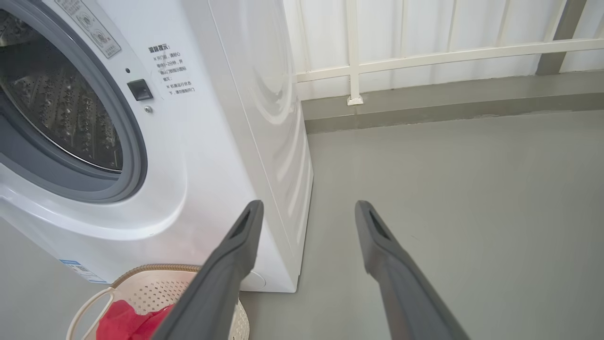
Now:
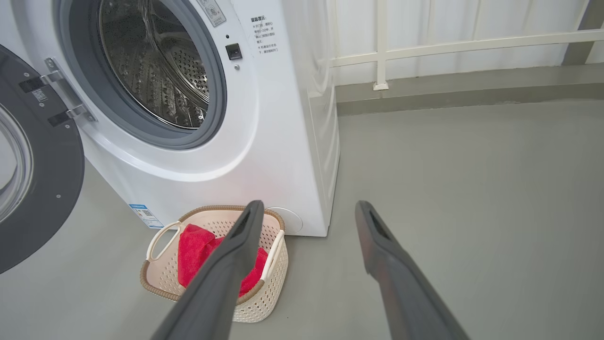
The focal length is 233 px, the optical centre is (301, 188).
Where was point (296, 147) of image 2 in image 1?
[242, 204]
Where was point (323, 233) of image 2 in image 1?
[292, 289]
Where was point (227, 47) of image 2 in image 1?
[130, 84]
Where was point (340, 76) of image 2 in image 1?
[313, 89]
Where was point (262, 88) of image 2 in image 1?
[183, 136]
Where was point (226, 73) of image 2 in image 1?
[136, 116]
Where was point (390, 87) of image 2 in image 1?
[365, 102]
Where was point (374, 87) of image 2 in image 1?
[348, 101]
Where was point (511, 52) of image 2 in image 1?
[486, 62]
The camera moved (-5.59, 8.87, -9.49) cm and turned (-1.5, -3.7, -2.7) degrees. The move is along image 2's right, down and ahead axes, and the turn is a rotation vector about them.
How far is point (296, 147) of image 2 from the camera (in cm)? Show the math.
In image 1: (242, 204)
Lens distortion: small
Without the rotation = (242, 204) rotated by (1.5, 3.7, 2.7) degrees = (257, 195)
Parallax in y = 195 - 147 = 48 px
Pixels from centre = 195 - 188 = 7 px
Depth = (focal length * move down - pixels from centre * move ahead) / parallax = (233 * 8.87 - 7 * (-9.49)) / 48 = (2066.71 - (-66.43)) / 48 = 2133.14 / 48 = 44.4 cm
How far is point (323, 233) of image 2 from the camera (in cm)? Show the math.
In image 1: (292, 289)
Lens distortion: small
Without the rotation = (292, 289) rotated by (1.5, 3.7, 2.7) degrees = (303, 282)
Parallax in y = 282 - 233 = 49 px
Pixels from centre = 282 - 188 = 94 px
Depth = (focal length * move down - pixels from centre * move ahead) / parallax = (233 * 8.87 - 94 * (-9.49)) / 49 = (2066.71 - (-892.06)) / 49 = 2958.77 / 49 = 60.4 cm
